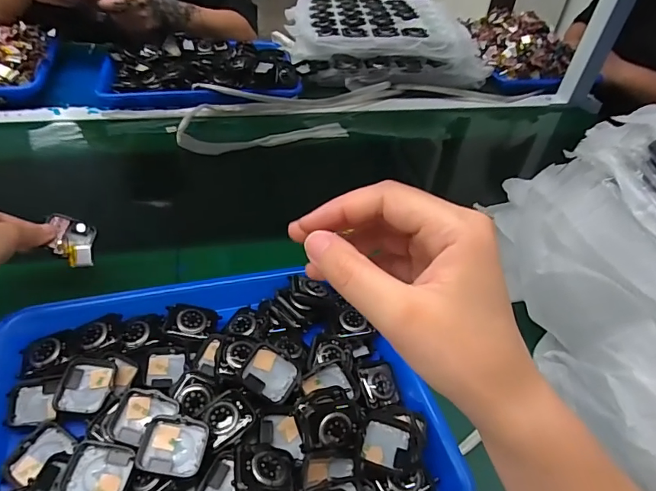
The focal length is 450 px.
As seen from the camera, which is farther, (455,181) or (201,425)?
(455,181)

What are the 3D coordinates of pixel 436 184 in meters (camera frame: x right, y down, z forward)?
(0.429, -0.243, 1.778)

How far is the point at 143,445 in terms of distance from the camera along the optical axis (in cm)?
29.4

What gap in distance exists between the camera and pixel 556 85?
32.47 inches

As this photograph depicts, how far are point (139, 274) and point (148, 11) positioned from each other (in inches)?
18.24

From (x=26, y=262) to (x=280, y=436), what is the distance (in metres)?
0.463

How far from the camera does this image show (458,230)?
0.611 feet

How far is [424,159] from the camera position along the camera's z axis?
1.801 m

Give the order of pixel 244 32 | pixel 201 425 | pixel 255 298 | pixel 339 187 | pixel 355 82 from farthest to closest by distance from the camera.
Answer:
pixel 339 187 → pixel 244 32 → pixel 355 82 → pixel 255 298 → pixel 201 425

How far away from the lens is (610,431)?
0.992ft

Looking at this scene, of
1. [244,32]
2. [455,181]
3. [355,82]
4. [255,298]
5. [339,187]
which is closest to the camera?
[255,298]

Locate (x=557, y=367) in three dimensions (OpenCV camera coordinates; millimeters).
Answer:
(197, 105, 386)

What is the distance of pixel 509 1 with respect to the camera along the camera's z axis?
142.3 centimetres

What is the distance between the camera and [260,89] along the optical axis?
0.725 meters

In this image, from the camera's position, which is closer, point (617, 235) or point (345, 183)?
point (617, 235)

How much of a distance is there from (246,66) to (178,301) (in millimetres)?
488

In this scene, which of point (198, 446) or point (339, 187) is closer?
point (198, 446)

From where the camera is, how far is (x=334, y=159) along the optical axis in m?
1.935

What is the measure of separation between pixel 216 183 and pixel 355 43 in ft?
1.809

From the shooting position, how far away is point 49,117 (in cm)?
67.8

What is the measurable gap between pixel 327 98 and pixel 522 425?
655 millimetres

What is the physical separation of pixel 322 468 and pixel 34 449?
19.9cm

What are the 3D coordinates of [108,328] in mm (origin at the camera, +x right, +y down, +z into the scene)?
(-179, 68, 368)
